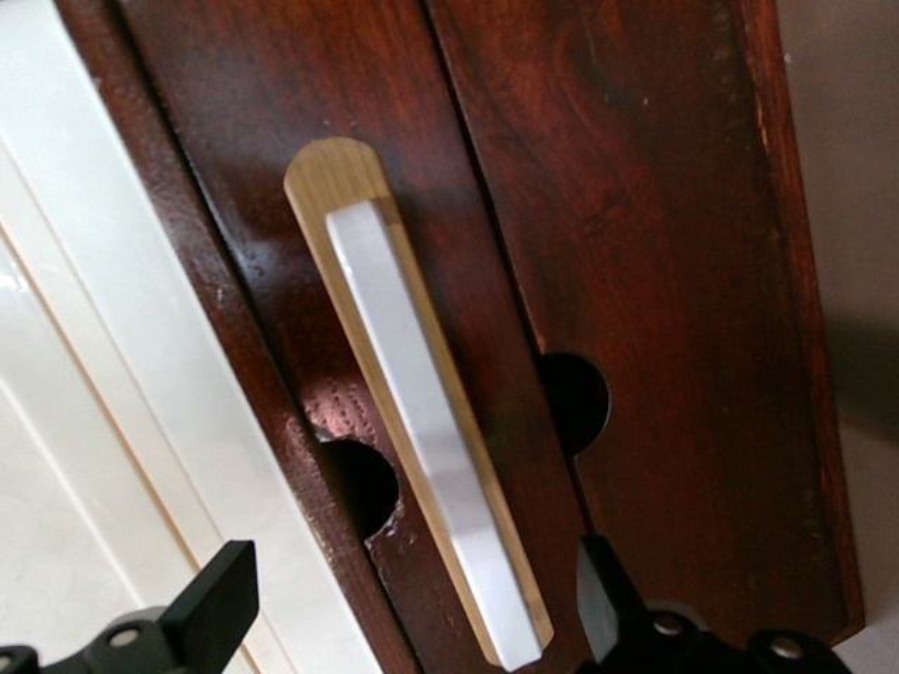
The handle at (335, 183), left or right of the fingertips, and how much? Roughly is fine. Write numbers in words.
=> two centimetres left
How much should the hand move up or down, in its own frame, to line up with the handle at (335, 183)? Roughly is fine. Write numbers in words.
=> ten centimetres up
